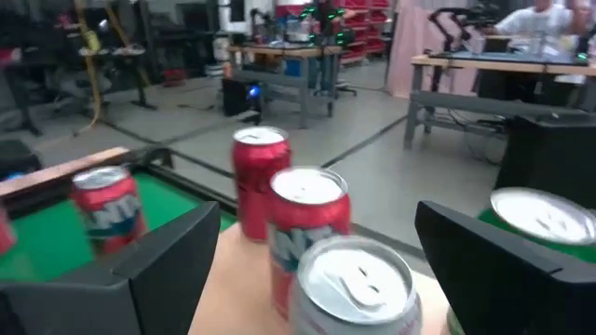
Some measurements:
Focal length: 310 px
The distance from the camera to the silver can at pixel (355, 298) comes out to 5.3 inches.
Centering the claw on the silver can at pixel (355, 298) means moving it 0.6 inches right and 1.8 inches down.
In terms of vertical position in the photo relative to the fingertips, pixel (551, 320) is further down.
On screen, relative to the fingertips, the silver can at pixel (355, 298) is lower.
